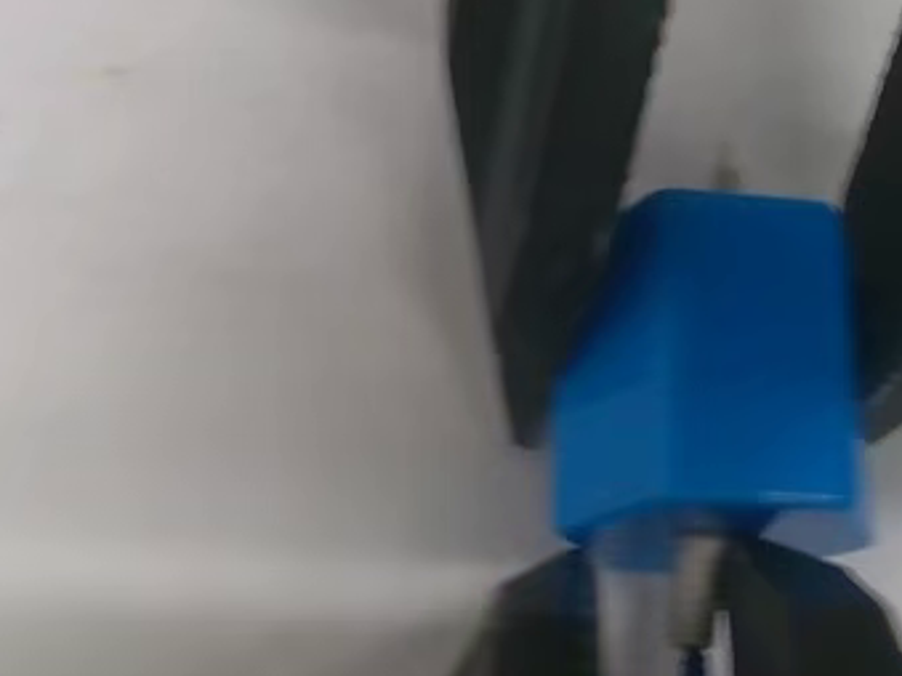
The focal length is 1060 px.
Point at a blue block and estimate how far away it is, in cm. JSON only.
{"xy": [706, 400], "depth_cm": 8.5}
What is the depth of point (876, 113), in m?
0.09
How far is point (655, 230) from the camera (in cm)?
9.2
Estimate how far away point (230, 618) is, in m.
0.10
